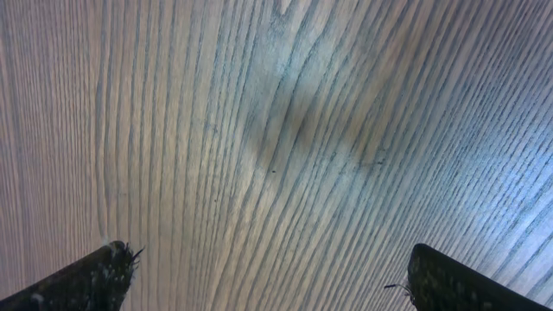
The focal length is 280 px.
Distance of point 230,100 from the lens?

17.5 centimetres

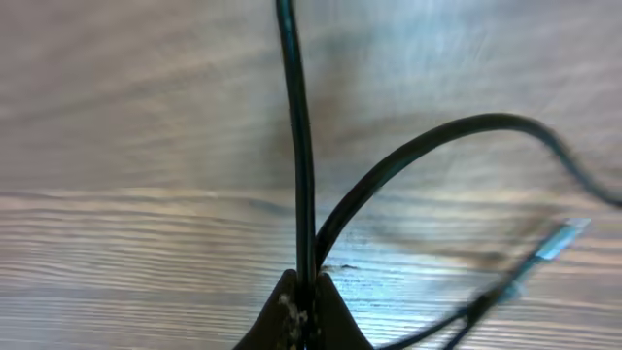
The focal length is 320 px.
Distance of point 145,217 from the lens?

19.5 centimetres

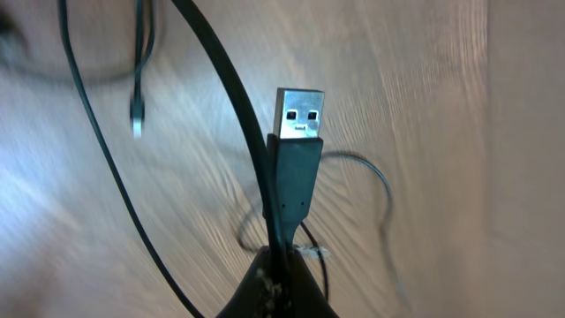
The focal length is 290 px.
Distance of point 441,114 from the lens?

40.2 centimetres

